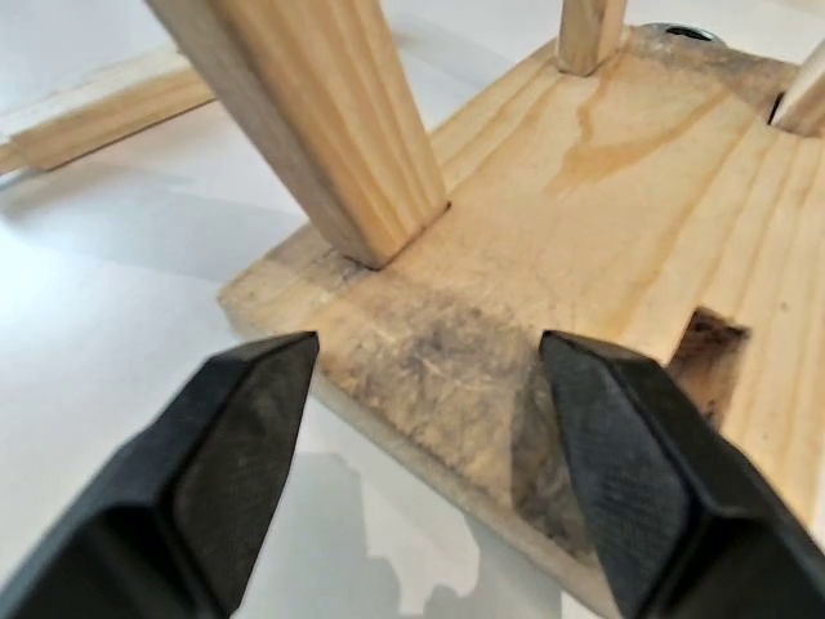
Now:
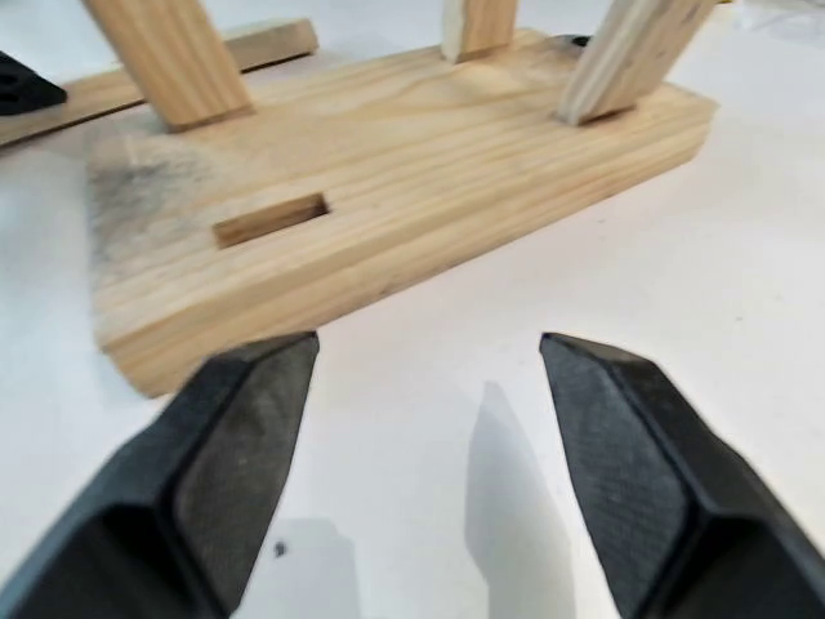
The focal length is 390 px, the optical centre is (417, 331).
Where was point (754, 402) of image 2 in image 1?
out of view
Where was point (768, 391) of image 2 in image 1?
out of view
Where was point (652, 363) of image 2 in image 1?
on the gripper
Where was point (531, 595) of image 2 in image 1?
out of view
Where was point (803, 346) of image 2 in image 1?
out of view
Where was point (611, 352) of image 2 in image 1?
on the gripper
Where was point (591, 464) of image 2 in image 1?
on the gripper
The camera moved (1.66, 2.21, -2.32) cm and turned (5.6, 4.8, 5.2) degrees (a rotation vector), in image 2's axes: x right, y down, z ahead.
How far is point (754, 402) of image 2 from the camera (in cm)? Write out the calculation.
Match in image 1: out of view, so can't triangulate
Depth by eye: about 11.7 cm
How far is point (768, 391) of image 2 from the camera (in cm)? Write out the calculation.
Match in image 1: out of view, so can't triangulate
Depth by eye: about 12.0 cm
